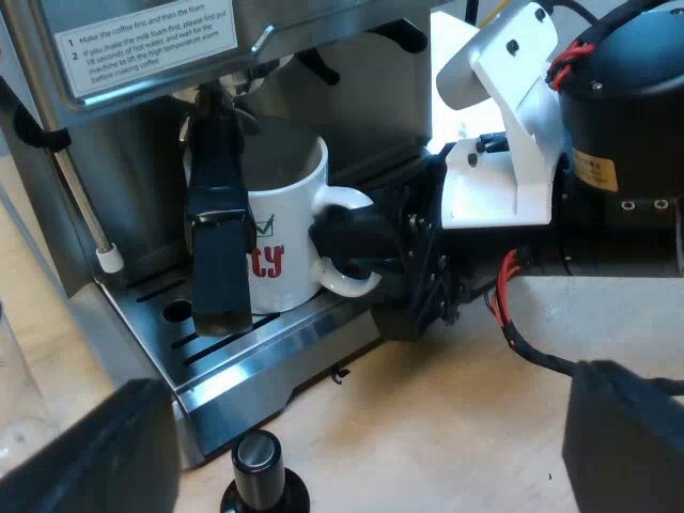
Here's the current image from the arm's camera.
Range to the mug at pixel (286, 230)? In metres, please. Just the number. 0.356
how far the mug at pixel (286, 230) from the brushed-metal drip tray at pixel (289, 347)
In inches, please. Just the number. 3.0
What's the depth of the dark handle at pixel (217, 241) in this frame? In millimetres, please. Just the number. 247
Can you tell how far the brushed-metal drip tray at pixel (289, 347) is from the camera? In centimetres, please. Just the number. 39.0
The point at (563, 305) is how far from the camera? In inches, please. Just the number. 19.4
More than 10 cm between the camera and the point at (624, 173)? Yep.
